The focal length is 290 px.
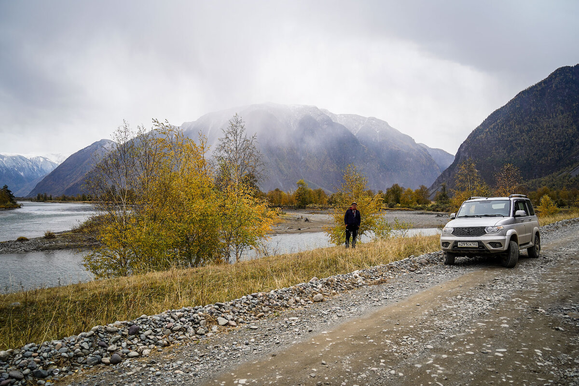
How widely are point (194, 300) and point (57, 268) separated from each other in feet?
87.6

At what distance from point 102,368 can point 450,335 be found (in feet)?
18.2

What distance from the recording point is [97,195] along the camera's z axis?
58.9ft

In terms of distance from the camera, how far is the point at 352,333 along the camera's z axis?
5.14m

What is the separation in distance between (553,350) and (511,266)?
6734mm

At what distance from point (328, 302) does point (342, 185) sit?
860 inches

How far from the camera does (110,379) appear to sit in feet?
12.9

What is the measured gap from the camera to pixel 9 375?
386 cm

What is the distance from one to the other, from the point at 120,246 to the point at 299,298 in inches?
513

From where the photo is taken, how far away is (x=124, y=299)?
23.1 ft

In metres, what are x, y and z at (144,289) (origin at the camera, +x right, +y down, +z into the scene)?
(-4.15, 2.76, 8.16)

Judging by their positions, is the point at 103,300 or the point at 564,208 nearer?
the point at 103,300

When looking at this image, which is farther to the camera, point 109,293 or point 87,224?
point 87,224

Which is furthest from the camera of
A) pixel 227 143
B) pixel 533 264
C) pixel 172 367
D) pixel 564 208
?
pixel 564 208

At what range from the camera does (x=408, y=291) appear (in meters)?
7.71

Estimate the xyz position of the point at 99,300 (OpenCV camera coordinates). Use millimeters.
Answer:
(-4810, 2720, 7258)

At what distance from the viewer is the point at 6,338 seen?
195 inches

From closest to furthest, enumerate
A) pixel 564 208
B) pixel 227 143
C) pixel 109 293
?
pixel 109 293 → pixel 227 143 → pixel 564 208

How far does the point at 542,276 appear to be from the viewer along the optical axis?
8461mm

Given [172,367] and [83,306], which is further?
[83,306]

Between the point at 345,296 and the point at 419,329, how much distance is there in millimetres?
2562

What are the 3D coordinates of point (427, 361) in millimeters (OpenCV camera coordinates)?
(1940, 2368, 4035)

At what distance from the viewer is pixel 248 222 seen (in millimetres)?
17812
